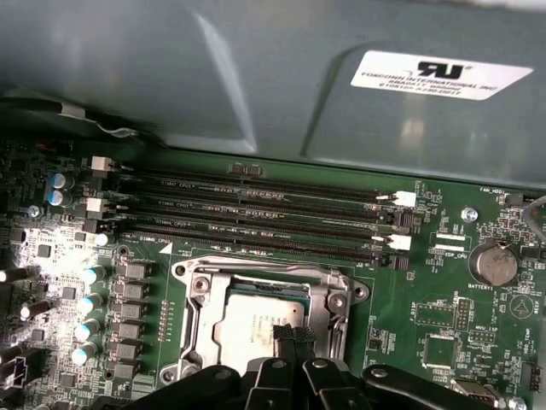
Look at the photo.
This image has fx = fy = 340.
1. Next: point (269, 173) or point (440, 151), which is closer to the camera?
Point (440, 151)
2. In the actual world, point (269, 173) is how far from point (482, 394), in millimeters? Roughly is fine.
Approximately 150 mm
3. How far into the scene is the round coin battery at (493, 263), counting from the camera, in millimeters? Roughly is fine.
Approximately 168 mm
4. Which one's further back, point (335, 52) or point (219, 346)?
Point (219, 346)
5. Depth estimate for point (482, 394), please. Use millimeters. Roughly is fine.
Approximately 161 mm
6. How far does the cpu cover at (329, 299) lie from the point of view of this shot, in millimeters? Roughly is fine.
Approximately 169 mm
